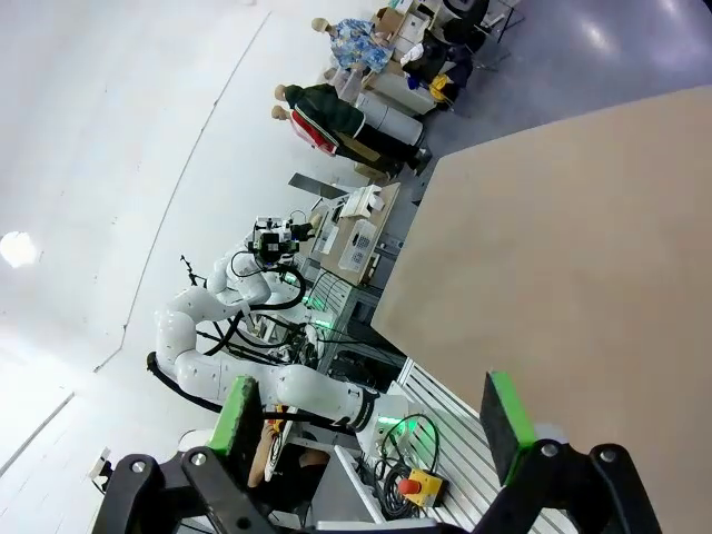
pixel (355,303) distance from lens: 7 feet
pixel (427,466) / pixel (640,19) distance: 8 feet
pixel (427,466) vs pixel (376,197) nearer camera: Pixel (427,466)
